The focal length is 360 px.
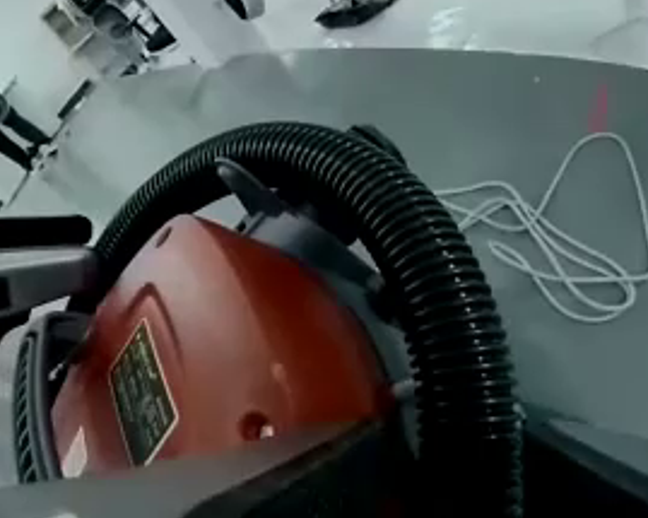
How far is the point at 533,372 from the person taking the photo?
16.83 inches

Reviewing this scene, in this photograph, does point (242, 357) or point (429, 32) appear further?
point (429, 32)

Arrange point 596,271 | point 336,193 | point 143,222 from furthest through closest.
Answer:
point 596,271
point 143,222
point 336,193

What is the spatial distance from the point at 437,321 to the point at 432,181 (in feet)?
1.959

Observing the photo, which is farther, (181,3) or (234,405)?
(181,3)

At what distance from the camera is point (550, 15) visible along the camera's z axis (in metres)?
0.843

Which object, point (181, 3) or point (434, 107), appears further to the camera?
point (181, 3)

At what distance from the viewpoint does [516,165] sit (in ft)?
1.879

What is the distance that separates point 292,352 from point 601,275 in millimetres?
493

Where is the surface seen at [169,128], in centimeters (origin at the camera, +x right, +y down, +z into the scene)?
(-67.4, -53.2, 154.9)

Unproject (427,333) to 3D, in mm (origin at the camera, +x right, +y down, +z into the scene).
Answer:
(32, 24, 112)

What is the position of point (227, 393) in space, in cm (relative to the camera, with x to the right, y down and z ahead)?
(-3.5, 4.7, 13.0)

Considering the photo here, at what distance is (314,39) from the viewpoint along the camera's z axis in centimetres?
151.5

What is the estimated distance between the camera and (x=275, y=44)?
1.700m

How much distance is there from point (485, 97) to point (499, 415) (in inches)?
29.96

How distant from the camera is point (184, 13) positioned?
135.8 cm

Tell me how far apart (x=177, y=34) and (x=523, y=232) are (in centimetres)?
170.1

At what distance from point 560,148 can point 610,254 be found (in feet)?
0.753

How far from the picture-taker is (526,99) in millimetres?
621

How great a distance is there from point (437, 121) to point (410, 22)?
0.751m

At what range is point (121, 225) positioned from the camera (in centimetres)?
21.6

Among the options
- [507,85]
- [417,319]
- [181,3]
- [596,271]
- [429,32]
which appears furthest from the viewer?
[181,3]

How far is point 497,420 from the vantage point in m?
0.098
